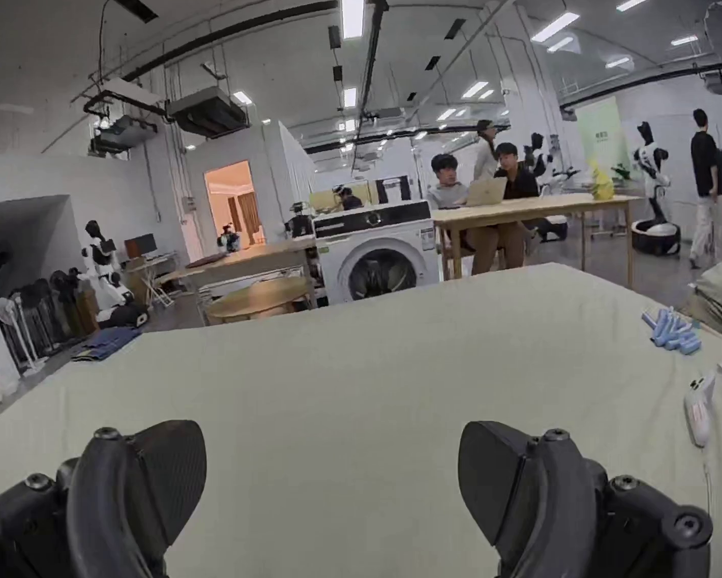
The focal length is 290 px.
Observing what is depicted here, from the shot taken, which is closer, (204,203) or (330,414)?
(330,414)

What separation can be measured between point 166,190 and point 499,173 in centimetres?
604.2

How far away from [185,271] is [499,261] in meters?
2.036

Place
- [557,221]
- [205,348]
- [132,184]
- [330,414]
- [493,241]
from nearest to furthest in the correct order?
[330,414] → [205,348] → [493,241] → [557,221] → [132,184]

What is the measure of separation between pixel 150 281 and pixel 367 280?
4.267 m

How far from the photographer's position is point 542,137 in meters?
3.270

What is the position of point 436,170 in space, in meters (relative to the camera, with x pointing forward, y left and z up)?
(2.349, -0.674, 1.028)

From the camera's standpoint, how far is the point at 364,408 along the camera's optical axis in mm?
440

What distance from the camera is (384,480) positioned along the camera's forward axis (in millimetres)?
298

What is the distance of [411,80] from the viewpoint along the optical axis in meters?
7.396

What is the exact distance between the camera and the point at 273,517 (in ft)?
0.829

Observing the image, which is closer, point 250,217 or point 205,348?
point 205,348

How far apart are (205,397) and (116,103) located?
20.341 feet

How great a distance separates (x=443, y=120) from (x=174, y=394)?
30.525ft

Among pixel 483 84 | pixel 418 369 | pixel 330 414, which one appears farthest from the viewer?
pixel 483 84

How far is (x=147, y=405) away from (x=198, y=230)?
21.023 feet

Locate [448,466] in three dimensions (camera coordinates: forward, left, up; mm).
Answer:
(301, -111, -214)

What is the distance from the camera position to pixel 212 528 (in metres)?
0.229

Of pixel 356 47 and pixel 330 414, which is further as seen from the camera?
pixel 356 47

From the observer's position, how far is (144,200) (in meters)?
4.837

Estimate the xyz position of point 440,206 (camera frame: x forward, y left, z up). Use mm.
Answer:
(2319, -676, 688)

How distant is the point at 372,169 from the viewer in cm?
771.8

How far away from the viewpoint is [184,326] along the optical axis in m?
2.926
